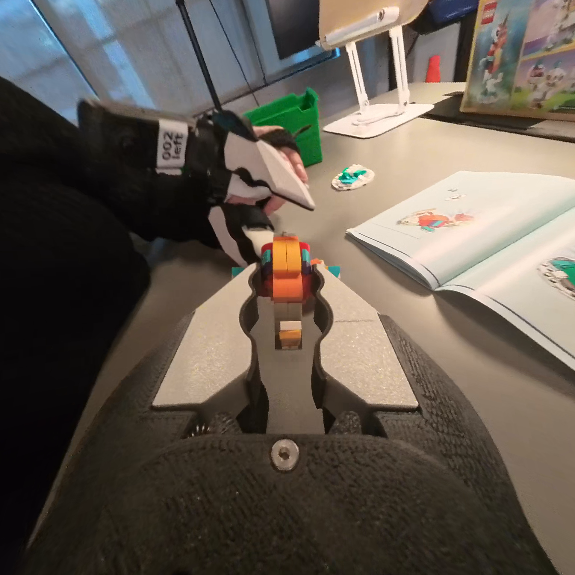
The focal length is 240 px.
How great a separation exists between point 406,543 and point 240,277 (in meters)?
0.101

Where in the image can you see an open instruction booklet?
[482,242]

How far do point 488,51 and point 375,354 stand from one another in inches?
21.39

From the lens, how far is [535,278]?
0.515 ft

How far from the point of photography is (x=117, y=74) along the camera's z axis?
215.9 cm

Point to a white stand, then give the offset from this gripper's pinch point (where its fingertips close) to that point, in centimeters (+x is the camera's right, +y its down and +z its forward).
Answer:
[376, 115], offset (20.8, -38.8, 40.9)

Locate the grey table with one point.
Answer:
(404, 326)

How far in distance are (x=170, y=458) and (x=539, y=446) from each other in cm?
16.7

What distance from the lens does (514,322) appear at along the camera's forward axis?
0.145 metres

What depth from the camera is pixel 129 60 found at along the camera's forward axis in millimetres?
2116

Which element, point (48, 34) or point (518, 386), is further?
point (48, 34)

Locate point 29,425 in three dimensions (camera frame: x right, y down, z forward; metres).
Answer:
(-0.197, 0.105, 0.184)

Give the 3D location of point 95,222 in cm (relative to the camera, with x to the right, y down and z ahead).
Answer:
(-22.0, -7.4, 27.8)

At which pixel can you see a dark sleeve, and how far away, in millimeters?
(62, 249), 232 millimeters

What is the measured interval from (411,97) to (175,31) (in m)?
2.583

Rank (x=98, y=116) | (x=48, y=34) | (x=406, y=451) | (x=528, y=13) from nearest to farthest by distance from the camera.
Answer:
(x=406, y=451), (x=98, y=116), (x=528, y=13), (x=48, y=34)

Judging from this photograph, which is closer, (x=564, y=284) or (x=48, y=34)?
(x=564, y=284)

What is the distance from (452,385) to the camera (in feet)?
0.224

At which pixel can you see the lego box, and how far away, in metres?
[522, 56], 0.325 metres

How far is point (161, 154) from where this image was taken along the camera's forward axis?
21.6cm

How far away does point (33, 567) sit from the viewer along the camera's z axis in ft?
0.131

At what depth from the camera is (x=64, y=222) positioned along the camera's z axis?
0.243 meters

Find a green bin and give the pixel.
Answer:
(289, 124)
